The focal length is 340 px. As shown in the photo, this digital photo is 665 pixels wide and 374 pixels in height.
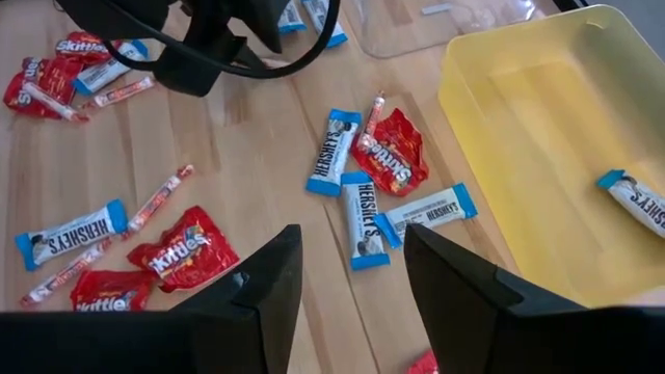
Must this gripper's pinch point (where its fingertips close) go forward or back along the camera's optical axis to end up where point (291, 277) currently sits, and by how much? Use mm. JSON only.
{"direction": "back", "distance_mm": 26}

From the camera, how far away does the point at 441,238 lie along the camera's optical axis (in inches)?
3.68

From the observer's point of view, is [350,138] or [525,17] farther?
[525,17]

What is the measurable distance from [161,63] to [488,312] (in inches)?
12.40

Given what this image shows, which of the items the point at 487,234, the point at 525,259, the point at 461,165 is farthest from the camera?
the point at 461,165

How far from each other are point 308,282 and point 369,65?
0.250 metres

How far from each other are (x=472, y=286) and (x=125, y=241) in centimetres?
33.4

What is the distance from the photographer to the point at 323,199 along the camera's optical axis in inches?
13.01

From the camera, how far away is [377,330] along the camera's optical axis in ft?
0.936

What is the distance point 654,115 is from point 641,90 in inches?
1.09

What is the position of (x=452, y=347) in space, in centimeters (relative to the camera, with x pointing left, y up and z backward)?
(-2.8, -3.7, -7.7)

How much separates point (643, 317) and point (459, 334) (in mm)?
42

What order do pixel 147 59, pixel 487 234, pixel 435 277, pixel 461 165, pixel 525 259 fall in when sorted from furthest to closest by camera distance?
pixel 147 59 → pixel 461 165 → pixel 487 234 → pixel 525 259 → pixel 435 277

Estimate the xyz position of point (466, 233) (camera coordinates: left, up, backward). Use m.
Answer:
(-0.127, -0.045, -0.316)

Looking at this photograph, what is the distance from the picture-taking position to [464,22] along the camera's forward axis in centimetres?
41.5

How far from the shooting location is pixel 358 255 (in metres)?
0.301

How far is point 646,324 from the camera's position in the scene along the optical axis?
3.6cm

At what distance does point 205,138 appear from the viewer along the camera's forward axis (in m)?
0.358

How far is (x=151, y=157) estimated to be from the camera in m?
0.350

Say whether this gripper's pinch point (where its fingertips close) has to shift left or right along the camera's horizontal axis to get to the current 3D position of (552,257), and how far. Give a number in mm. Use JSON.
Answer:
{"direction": "right", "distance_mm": 152}

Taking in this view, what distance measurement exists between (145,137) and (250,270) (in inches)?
13.57

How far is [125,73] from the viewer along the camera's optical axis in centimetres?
39.3

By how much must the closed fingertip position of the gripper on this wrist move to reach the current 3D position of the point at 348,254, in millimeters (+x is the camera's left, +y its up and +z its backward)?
(-7, -45, -201)

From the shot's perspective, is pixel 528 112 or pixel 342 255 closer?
pixel 342 255

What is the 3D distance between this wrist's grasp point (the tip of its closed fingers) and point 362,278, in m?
0.204

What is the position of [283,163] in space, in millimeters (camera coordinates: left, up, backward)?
(47, 21, -346)

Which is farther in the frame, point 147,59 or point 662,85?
point 147,59
